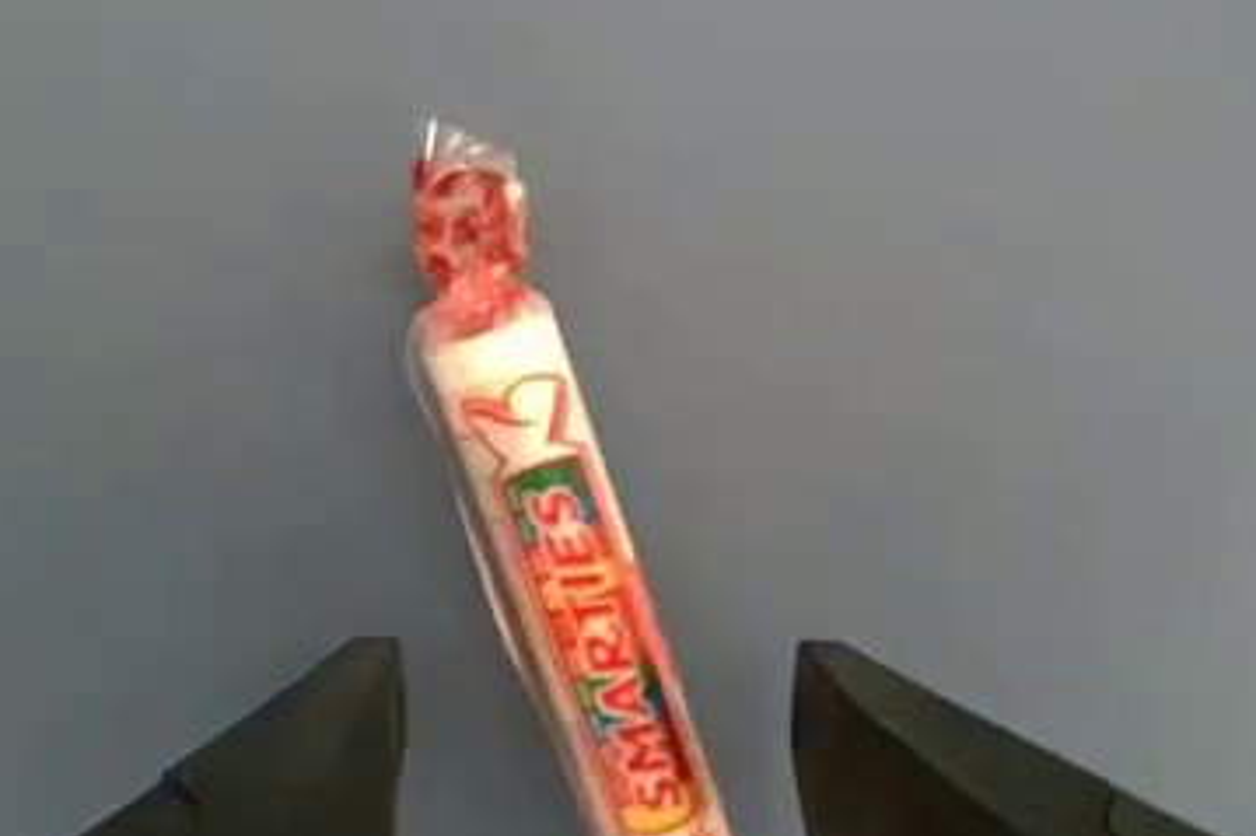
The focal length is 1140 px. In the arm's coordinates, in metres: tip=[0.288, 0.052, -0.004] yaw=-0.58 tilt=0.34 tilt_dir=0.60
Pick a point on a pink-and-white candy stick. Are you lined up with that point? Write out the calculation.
Pink-and-white candy stick: at (565, 610)
Going straight down, the gripper lands at: (610, 680)
Offset right in the image ≈ -0.006 m
Offset up in the image ≈ 0.008 m
Image right, in the arm's axes = (cos(yaw), sin(yaw)) = (cos(-0.58), sin(-0.58)) = (0.836, -0.548)
Image up, in the arm's axes = (-sin(yaw), cos(yaw)) = (0.548, 0.836)
Move = offset right · image right + offset up · image up = -0.006 · (0.836, -0.548) + 0.008 · (0.548, 0.836) = (-0.001, 0.010) m
Target = tip + move = (0.288, 0.052) + (-0.001, 0.010) = (0.287, 0.062) m
Length of the move = √((-0.001)² + 0.010²) = 0.010 m
Lined up (within 0.02 m)? 0.010 < 0.02, so yes
